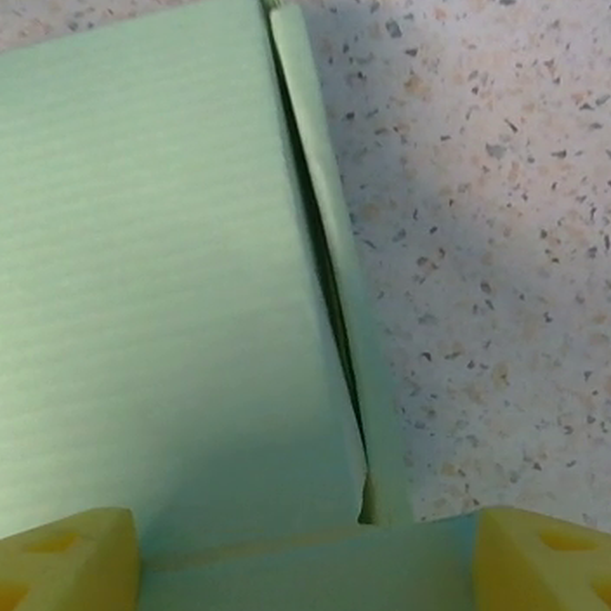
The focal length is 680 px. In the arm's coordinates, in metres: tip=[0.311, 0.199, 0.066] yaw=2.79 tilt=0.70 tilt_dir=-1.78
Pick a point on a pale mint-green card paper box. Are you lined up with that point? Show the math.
Pale mint-green card paper box: at (51, 278)
Where the gripper would land, going straight down: (306, 539)
Offset right in the picture ≈ -0.045 m
Offset up in the picture ≈ 0.041 m
Picture right, in the arm's axes = (cos(yaw), sin(yaw)) = (cos(2.79), sin(2.79)) = (-0.939, 0.344)
Picture up, in the arm's axes = (-sin(yaw), cos(yaw)) = (-0.344, -0.939)
Move = offset right × picture right + offset up × picture up = -0.045 × (-0.939, 0.344) + 0.041 × (-0.344, -0.939) = (0.028, -0.054) m
Target = tip + move = (0.311, 0.199) + (0.028, -0.054) = (0.339, 0.145) m
Length of the move = √(0.028² + (-0.054)²) = 0.061 m
Lined up (within 0.02 m)? 0.061 ≥ 0.02, so no
